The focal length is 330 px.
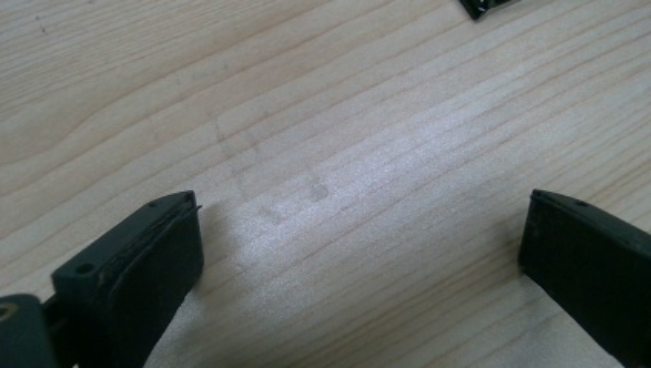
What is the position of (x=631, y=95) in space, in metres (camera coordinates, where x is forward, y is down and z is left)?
(0.112, -0.030, -0.104)

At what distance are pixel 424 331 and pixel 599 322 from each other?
0.04 metres

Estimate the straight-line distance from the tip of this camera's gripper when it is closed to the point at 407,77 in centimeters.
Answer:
4.8

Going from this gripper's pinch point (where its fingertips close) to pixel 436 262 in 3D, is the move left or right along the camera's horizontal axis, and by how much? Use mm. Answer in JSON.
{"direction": "right", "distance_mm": 25}

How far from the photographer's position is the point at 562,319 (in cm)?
10.0

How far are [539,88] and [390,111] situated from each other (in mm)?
52

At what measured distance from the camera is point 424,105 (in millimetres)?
112

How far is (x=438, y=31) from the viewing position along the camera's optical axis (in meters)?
0.12

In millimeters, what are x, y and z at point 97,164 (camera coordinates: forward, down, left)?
(110, -7, 76)

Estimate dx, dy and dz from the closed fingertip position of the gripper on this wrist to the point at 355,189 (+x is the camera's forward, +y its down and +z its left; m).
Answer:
(-0.005, -0.006, 0.000)

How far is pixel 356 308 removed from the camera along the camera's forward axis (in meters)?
0.10

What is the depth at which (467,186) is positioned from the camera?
4.20 inches

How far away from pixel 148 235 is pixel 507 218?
0.334 feet

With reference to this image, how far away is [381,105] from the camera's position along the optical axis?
11.3 centimetres

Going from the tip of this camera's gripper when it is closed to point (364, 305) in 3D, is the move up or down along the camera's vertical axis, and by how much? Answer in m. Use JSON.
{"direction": "down", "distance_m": 0.030}

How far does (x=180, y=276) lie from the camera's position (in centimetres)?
7.8

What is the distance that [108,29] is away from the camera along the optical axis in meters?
0.12

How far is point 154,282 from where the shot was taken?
0.07 meters

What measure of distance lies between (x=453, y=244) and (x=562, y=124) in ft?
0.18

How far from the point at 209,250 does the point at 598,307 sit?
100 millimetres

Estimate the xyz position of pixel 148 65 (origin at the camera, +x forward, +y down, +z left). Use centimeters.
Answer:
(11.8, -4.3, 6.4)

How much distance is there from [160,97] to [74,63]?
0.114ft
